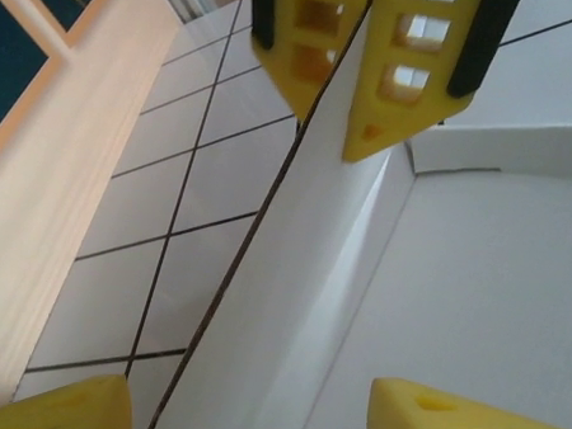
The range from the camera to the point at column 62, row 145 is 16.7 inches.
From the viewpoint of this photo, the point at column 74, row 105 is 17.7 inches away.
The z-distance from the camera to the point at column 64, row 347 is 13.3 inches.
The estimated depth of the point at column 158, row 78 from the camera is 23.1 inches.
